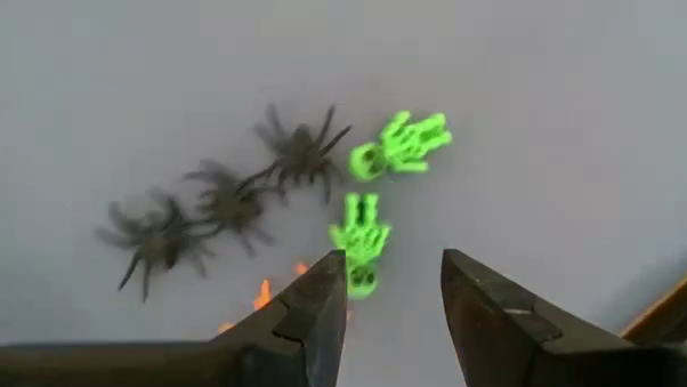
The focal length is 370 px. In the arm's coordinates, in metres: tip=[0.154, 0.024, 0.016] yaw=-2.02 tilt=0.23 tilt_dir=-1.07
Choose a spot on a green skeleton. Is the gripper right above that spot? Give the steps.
Green skeleton: at (363, 242)
Where the gripper would land: (386, 249)
Gap right in the picture ≈ -0.008 m
Gap up in the picture ≈ 0.004 m
Picture right, in the arm's axes = (cos(yaw), sin(yaw)) = (cos(-2.02), sin(-2.02)) = (-0.434, -0.901)
Picture up, in the arm's axes = (-sin(yaw), cos(yaw)) = (0.901, -0.434)
Move = gap right × picture right + gap up × picture up = -0.008 × (-0.434, -0.901) + 0.004 × (0.901, -0.434) = (0.007, 0.005) m
Target = tip + move = (0.154, 0.024) + (0.007, 0.005) = (0.161, 0.029) m
Distance to move = √(0.007² + 0.005²) = 0.009 m
Lined up (within 0.02 m)? 0.009 < 0.02, so yes
